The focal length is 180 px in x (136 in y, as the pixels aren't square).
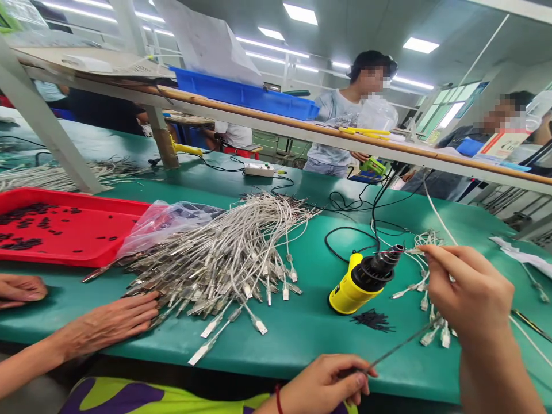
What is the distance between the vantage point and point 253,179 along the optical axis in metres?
1.071

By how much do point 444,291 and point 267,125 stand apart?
52.1 cm

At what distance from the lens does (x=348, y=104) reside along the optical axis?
3.104ft

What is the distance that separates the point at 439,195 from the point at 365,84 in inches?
45.39

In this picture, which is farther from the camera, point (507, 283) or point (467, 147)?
point (467, 147)

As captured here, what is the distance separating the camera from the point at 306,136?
16.76 inches

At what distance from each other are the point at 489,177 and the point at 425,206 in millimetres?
1033

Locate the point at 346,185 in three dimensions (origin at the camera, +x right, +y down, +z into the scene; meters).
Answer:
(0.562, -0.230, 1.364)

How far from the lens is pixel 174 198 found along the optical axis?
0.845 metres

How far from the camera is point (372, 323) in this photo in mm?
381

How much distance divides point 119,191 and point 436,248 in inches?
39.48

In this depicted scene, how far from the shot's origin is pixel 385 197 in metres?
1.186

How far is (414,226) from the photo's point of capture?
1.201 m

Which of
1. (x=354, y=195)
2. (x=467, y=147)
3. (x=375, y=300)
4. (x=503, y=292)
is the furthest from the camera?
(x=354, y=195)

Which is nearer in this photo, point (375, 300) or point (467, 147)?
point (375, 300)

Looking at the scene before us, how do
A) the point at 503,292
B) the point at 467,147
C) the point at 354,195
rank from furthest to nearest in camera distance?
the point at 354,195, the point at 467,147, the point at 503,292

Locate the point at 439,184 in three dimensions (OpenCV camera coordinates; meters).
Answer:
(1.262, -0.233, 1.147)

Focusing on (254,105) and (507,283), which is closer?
(507,283)

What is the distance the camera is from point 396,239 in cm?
67.6

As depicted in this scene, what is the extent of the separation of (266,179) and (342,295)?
2.828 ft

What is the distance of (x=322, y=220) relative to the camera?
765 mm

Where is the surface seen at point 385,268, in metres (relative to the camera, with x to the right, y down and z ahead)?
(0.186, 0.141, 0.274)

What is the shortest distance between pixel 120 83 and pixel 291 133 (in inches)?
14.63
